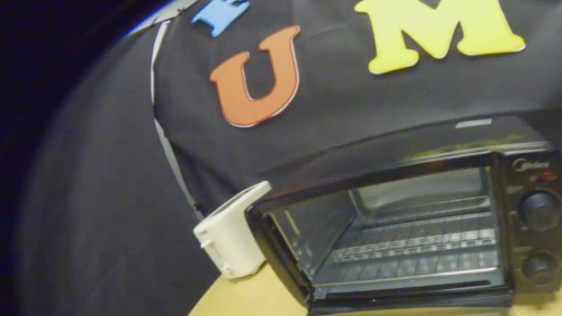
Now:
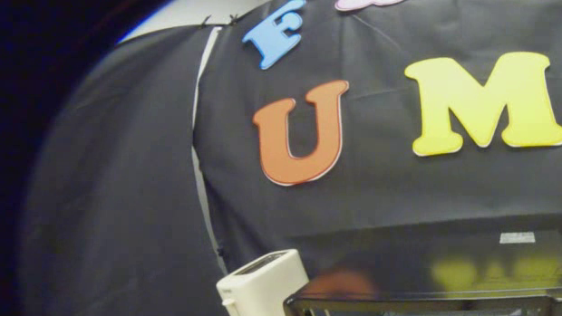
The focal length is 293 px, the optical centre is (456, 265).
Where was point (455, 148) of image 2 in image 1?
[411, 62]
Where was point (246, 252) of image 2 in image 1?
[220, 198]
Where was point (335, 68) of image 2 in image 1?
[285, 18]
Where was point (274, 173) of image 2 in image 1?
[236, 118]
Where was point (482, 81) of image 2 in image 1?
[433, 5]
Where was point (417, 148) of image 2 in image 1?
[373, 68]
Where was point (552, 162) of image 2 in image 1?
[512, 66]
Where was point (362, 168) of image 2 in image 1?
[320, 94]
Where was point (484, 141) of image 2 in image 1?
[440, 53]
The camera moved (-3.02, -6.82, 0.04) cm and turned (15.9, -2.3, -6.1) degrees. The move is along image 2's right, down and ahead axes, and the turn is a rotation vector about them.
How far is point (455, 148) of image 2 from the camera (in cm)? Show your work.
Match in image 1: (411, 62)
Lens distortion: too large to triangulate
Depth by eye: about 61.4 cm
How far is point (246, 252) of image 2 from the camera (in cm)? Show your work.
Match in image 1: (220, 198)
Lens distortion: too large to triangulate
Depth by eye: about 76.8 cm
